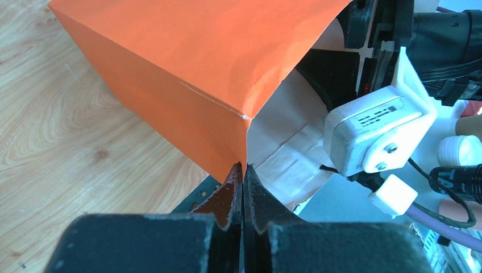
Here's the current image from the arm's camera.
Operator: How far forward must the end effector still travel before its fingertips draw level with the orange paper bag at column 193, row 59?
Robot: Roughly 0.030 m
Operator: left/right distance from the fingertips to the orange paper bag
Robot: Left: 0.025 m
